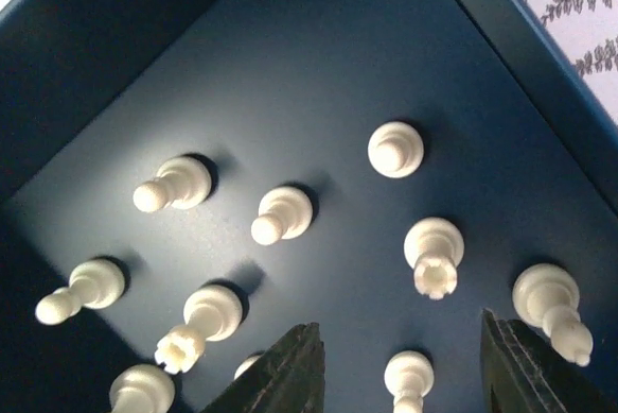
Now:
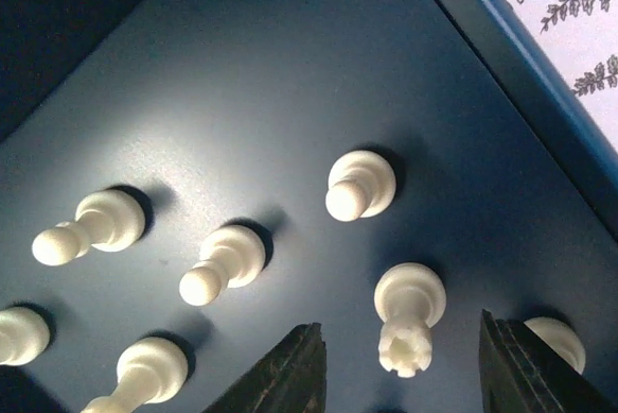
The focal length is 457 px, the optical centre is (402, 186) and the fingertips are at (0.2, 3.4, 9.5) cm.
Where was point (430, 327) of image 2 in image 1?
[454, 264]
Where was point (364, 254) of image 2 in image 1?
[395, 209]
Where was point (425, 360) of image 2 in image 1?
[452, 284]
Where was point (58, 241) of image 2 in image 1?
[153, 191]
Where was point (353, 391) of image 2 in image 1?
[383, 329]
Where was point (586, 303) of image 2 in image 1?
[580, 252]
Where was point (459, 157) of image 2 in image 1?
[476, 129]
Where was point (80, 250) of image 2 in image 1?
[167, 201]
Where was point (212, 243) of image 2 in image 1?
[268, 201]
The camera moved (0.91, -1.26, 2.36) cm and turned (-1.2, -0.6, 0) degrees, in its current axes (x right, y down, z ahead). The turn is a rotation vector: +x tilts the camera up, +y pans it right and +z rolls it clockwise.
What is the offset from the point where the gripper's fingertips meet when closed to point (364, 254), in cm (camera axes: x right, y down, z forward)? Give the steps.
Match in image 1: (395, 209)
Lens distortion: small
Corrected for the turn = (395, 209) rotated by (1.2, 0.6, 0) degrees = (400, 199)
Disparity in y = 199 - 254 = -55 px
Pixels from centre = 199 - 186 = 13 px
Depth = (focal length × move down - pixels from centre × move ahead) / disparity = (457 × (-1.26) - 13 × 2.36) / (-55) = (-575.82 - 30.68) / (-55) = -606.5 / (-55) = 11.0 cm
Right of the camera = (x - centre x) × depth / focal length = (364 - 402) × 11.0 / 457 = -0.9 cm
Down from the camera = (y - centre y) × depth / focal length = (254 - 186) × 11.0 / 457 = 1.6 cm
Offset = (right, down, depth) - fingertips = (-0.9, 1.6, 11.0) - (0.2, 3.4, 9.5) = (-1.1, -1.8, 1.5) cm
Between the fingers? no
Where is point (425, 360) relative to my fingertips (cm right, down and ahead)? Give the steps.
Match in image 1: (452, 284)
Lens distortion: small
Corrected for the turn = (452, 284) rotated by (1.2, 0.6, 0) degrees = (457, 274)
Disparity in y = 274 - 360 = -86 px
Pixels from centre = 274 - 186 = 88 px
Depth = (focal length × move down - pixels from centre × move ahead) / disparity = (457 × (-1.26) - 88 × 2.36) / (-86) = (-575.82 - 207.68) / (-86) = -783.5 / (-86) = 9.1 cm
Right of the camera = (x - centre x) × depth / focal length = (425 - 402) × 9.1 / 457 = 0.5 cm
Down from the camera = (y - centre y) × depth / focal length = (360 - 186) × 9.1 / 457 = 3.5 cm
Offset = (right, down, depth) - fingertips = (0.5, 3.5, 9.1) - (0.2, 3.4, 9.5) = (0.3, 0.1, -0.4) cm
Between the fingers? yes
